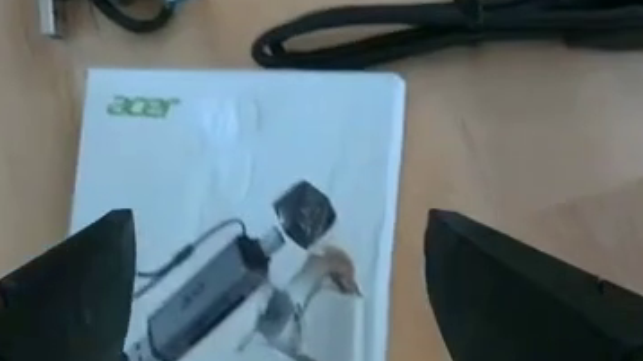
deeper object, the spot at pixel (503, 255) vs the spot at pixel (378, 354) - the spot at pixel (378, 354)
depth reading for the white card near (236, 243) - 14.3 centimetres
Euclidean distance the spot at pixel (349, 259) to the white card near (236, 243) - 2.7 centimetres
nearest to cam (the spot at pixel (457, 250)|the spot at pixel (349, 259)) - the spot at pixel (457, 250)
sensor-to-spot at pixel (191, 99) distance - 14.7 centimetres
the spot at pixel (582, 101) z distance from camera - 14.9 centimetres
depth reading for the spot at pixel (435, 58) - 15.4 centimetres
